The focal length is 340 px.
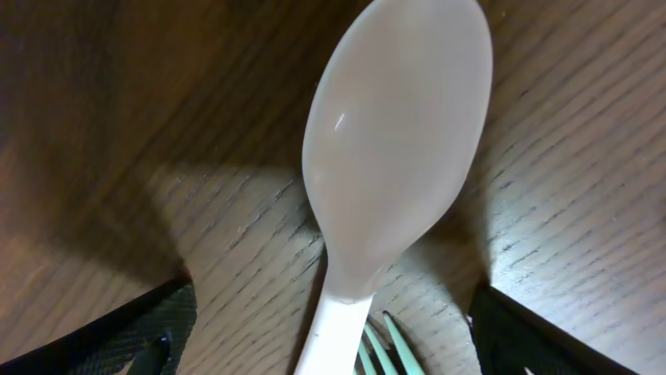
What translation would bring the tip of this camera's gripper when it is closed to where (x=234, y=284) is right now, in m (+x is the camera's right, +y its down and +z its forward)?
(-0.026, -0.007, -0.001)

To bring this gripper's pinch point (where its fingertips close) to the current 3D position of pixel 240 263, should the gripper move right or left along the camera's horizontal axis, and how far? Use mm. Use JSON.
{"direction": "left", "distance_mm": 23}

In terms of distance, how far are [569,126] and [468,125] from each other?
26mm

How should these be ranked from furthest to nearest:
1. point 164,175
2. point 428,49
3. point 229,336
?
point 229,336
point 164,175
point 428,49

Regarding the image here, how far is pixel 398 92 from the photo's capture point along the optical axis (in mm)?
61

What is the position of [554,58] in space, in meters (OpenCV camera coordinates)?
(0.043, -0.024, 0.064)

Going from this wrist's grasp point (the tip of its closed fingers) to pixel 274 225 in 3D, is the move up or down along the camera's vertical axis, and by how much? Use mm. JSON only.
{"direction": "up", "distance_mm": 25}

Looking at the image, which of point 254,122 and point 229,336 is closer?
point 254,122

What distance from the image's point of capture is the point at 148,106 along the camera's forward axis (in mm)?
71

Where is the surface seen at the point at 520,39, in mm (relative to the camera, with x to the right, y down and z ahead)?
(36, -28, 63)

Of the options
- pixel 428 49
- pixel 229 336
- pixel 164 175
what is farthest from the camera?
pixel 229 336

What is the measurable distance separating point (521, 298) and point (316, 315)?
5.7 cm

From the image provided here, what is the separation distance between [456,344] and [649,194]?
6.3 cm

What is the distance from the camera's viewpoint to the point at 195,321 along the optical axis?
0.093 meters

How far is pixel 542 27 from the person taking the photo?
6.2 cm

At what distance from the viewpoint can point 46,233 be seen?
0.087 meters

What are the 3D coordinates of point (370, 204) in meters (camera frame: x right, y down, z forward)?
(0.009, 0.004, 0.070)

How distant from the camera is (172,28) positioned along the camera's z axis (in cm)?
6.4

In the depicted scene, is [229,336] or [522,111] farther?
[229,336]

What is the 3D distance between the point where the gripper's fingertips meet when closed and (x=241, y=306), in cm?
2.5

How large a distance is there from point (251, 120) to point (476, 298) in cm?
7.0

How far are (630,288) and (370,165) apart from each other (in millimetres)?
83

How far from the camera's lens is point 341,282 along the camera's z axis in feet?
0.271

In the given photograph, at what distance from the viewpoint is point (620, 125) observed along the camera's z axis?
0.230 feet

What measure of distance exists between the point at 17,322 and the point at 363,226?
11.2cm

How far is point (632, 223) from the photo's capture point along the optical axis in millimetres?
81
